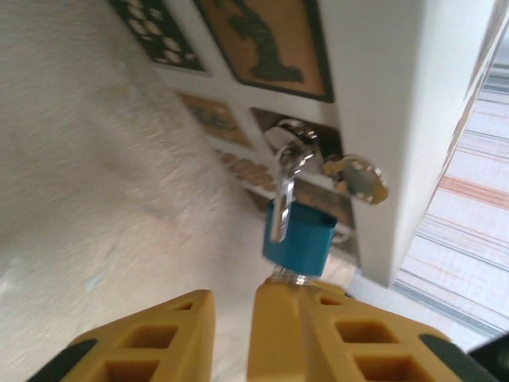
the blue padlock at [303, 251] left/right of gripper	Right.
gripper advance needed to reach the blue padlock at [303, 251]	2 cm.
